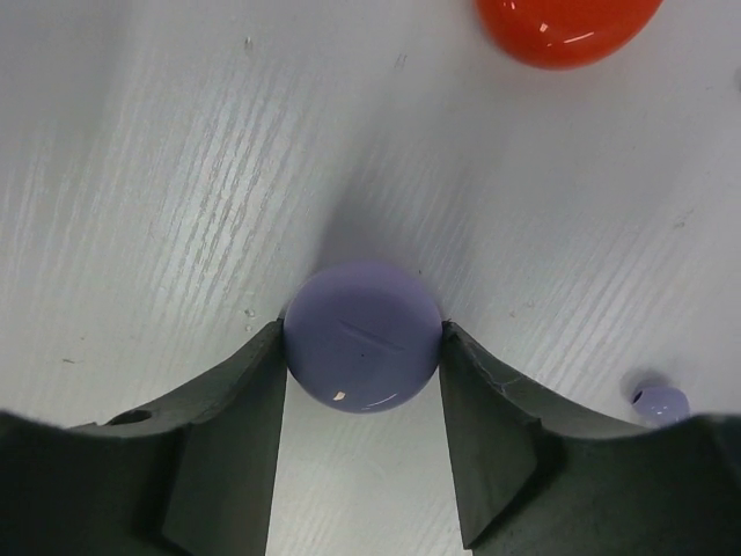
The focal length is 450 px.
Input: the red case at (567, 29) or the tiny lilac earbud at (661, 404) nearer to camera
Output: the red case
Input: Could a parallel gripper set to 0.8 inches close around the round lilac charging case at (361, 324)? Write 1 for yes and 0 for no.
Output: 0
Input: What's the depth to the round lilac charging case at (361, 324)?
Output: about 13.0 centimetres
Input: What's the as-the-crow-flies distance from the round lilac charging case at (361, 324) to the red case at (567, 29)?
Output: about 9.2 centimetres
